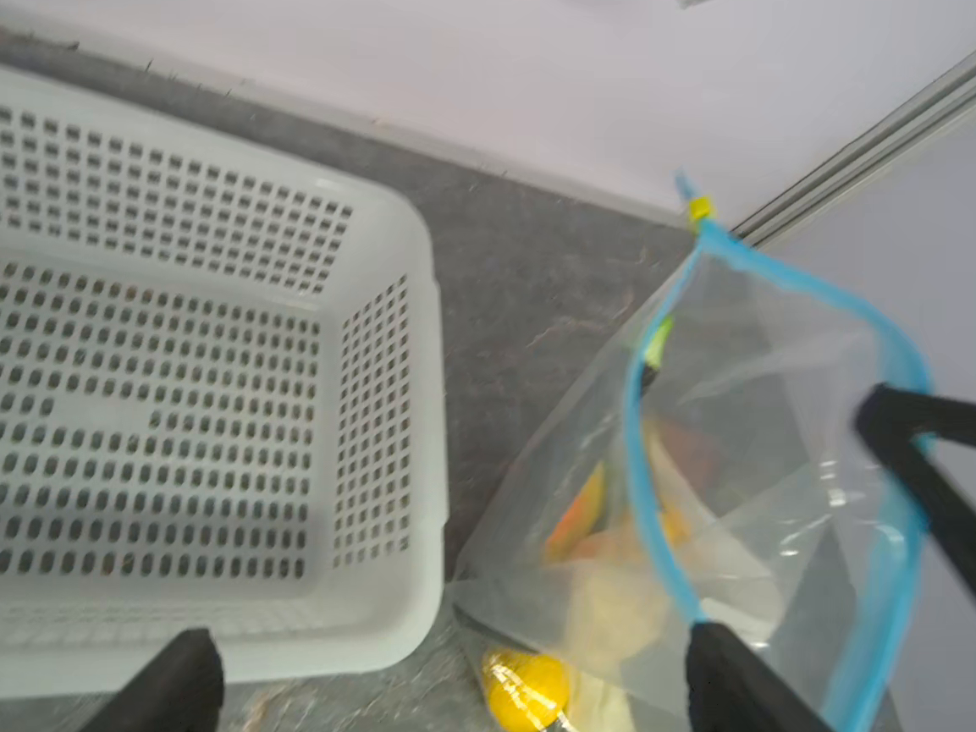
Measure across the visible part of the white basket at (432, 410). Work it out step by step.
Real span ≈ 28.4 cm
Opposite edges: (34, 75), (34, 697)
Apparent span = 697 − 75 = 622 px
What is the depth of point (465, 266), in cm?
53.0
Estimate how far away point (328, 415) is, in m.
0.40
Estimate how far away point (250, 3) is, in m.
0.47
